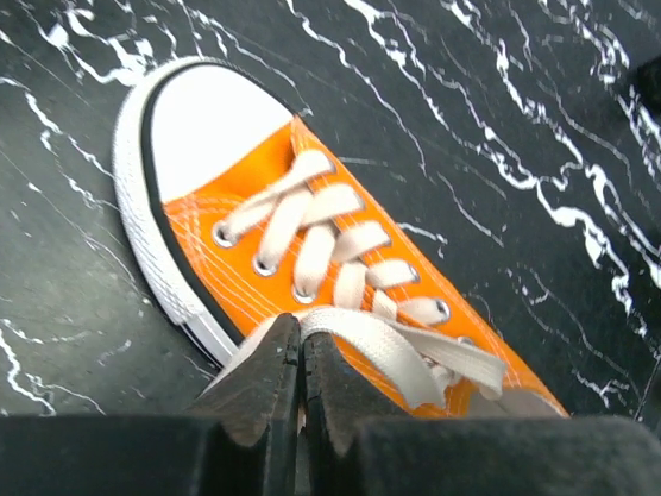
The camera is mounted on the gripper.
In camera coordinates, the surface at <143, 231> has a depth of 17.5 cm.
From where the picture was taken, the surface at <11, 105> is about 19.2 cm away.
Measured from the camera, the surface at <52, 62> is 20.3 cm away.
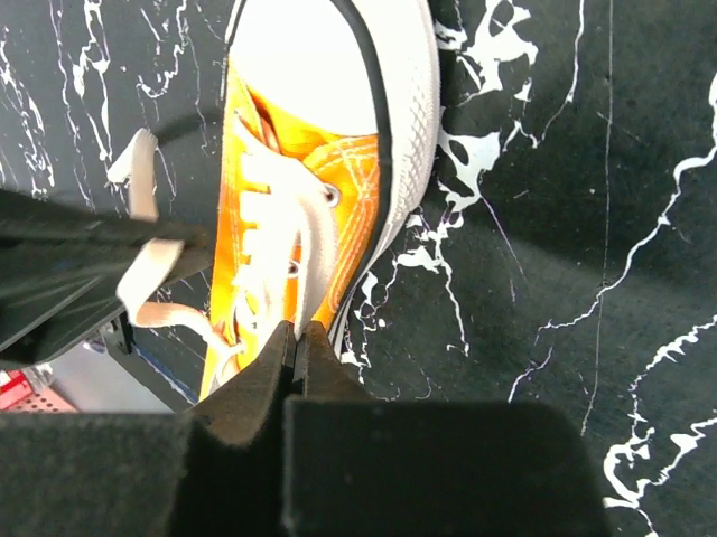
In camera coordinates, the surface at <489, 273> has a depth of 18.8 cm.
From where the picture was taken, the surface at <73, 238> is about 14.7 cm away.
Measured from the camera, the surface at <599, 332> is 17.3 cm away.
